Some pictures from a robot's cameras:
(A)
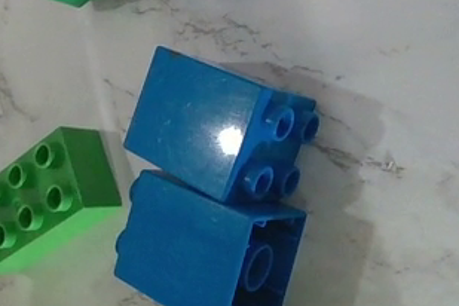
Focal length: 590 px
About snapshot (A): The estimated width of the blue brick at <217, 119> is three centimetres.
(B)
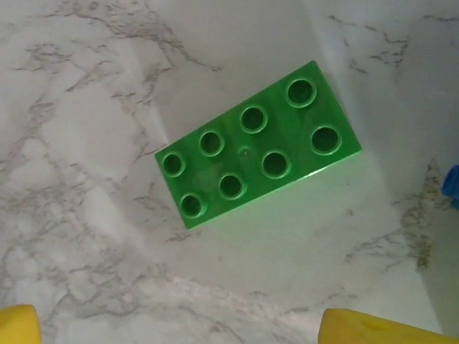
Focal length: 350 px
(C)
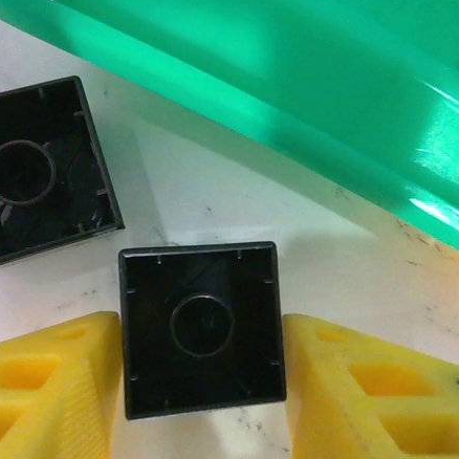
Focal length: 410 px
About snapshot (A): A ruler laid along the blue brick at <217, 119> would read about five centimetres.
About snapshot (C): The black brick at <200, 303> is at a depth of nine centimetres.
